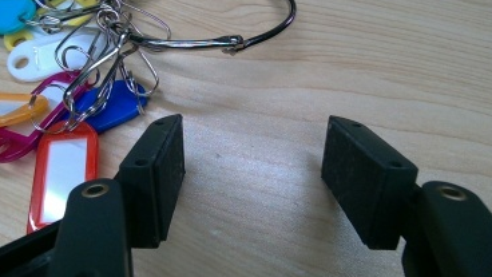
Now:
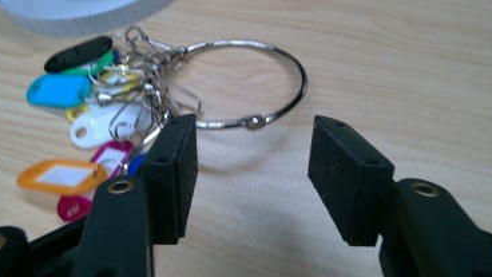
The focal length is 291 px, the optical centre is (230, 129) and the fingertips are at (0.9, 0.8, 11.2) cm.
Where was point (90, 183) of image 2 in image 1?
[24, 113]
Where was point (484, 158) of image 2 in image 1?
[491, 99]
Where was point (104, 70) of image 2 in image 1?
out of view
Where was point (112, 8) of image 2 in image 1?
out of view
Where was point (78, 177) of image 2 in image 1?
[10, 108]
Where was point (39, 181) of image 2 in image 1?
out of view
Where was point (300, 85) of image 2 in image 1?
[287, 15]
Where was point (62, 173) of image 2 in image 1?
out of view
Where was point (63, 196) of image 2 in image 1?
out of view
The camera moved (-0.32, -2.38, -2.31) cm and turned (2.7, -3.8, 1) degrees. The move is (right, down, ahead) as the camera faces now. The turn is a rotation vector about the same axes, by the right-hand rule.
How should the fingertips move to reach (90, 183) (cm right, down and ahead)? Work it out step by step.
Match in image 1: (24, 113)
Lens distortion: small
Without the rotation = (24, 113) rotated by (-2.7, 3.8, -1) degrees = (52, 130)
Parallax in y = 130 - 183 = -53 px
Pixels from centre = 130 - 129 = 1 px
Depth = (focal length * move down - pixels from centre * move ahead) / parallax = (291 * (-2.38) - 1 * (-2.31)) / (-53) = (-692.58 - (-2.31)) / (-53) = -690.27 / (-53) = 13.0 cm
Right of the camera = (x - centre x) * depth / focal length = (90 - 230) * 13.0 / 291 = -6.3 cm
Down from the camera = (y - centre y) * depth / focal length = (183 - 129) * 13.0 / 291 = 2.4 cm
From the fingertips = (right, down, depth) - fingertips = (-6.3, 2.4, 13.0) - (0.9, 0.8, 11.2) = (-7.2, 1.6, 1.8) cm
Between the fingers? no
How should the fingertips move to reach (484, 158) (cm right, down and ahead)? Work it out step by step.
Match in image 1: (491, 99)
Lens distortion: small
Without the rotation = (491, 99) rotated by (-2.7, 3.8, -1) degrees = (526, 106)
Parallax in y = 106 - 158 = -52 px
Pixels from centre = 106 - 129 = -23 px
Depth = (focal length * move down - pixels from centre * move ahead) / parallax = (291 * (-2.38) - (-23) * (-2.31)) / (-52) = (-692.58 - 53.13) / (-52) = -745.71 / (-52) = 14.3 cm
Right of the camera = (x - centre x) * depth / focal length = (484 - 230) * 14.3 / 291 = 12.5 cm
Down from the camera = (y - centre y) * depth / focal length = (158 - 129) * 14.3 / 291 = 1.4 cm
From the fingertips = (right, down, depth) - fingertips = (12.5, 1.4, 14.3) - (0.9, 0.8, 11.2) = (11.6, 0.6, 3.1) cm
Between the fingers? no
